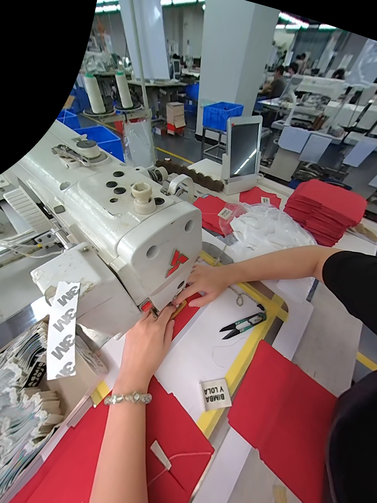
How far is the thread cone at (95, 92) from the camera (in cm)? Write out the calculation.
Edges: (88, 74), (100, 114)
Physical size ≈ 16.3 cm
Apparent size = √((100 - 88)² + (114 - 74)²) = 42 px
Focal length ≈ 160 px
Depth = focal length · physical size / apparent size = 160 · 16.3 / 42 = 62.1 cm
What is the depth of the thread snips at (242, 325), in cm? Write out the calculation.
Edges: (220, 332), (264, 312)
Physical size ≈ 10.3 cm
Apparent size = √((264 - 220)² + (332 - 312)²) = 48 px
Depth = focal length · physical size / apparent size = 160 · 10.3 / 48 = 34.3 cm
